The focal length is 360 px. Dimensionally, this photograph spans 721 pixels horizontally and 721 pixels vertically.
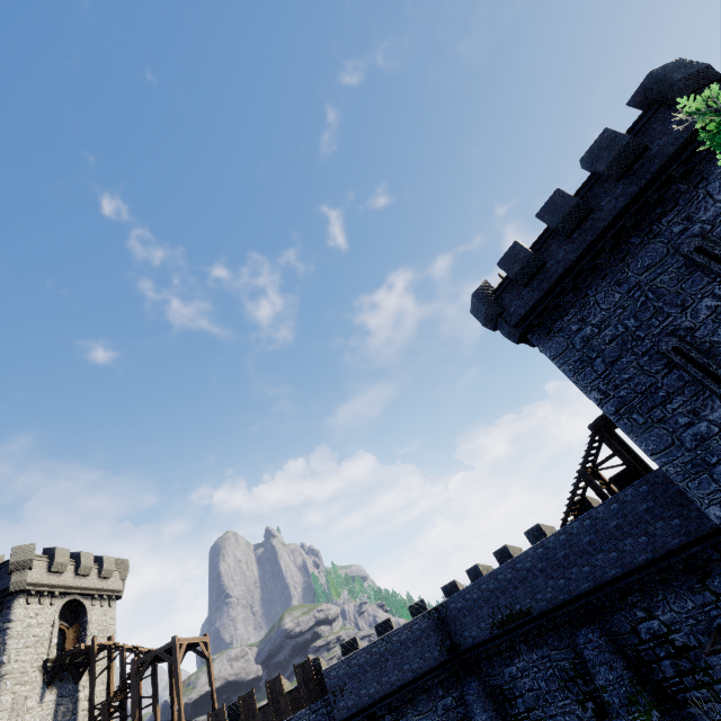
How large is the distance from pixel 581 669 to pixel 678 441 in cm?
1274

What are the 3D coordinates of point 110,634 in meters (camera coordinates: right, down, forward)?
(-22.04, 24.23, 31.84)

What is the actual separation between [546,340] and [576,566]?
1092cm

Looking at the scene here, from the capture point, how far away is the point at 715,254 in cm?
1205

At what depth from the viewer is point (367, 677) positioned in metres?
21.9

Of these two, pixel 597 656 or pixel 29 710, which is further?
pixel 29 710

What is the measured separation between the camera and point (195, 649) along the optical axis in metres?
27.5

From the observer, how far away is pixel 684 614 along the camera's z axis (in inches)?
572

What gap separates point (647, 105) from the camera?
45.1 feet

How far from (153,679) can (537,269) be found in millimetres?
35787

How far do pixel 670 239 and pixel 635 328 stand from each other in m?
3.34

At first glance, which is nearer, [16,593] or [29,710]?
[29,710]

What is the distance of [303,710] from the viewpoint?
2208 cm

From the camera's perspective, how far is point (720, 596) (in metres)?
13.8

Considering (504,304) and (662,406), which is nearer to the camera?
(662,406)

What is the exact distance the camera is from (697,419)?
12.1 meters

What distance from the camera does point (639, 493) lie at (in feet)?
51.2

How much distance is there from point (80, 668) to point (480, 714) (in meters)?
29.8

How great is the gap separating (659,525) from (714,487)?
14.6ft

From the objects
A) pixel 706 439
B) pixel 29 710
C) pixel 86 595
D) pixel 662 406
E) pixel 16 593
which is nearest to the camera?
pixel 706 439

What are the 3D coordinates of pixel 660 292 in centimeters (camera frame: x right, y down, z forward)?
(1099, -249, 1320)

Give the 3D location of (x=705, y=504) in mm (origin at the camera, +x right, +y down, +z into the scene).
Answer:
(11307, 4703, 11805)

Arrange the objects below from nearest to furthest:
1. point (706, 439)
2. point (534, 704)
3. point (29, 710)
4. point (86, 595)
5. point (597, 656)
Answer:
point (706, 439) → point (597, 656) → point (534, 704) → point (29, 710) → point (86, 595)
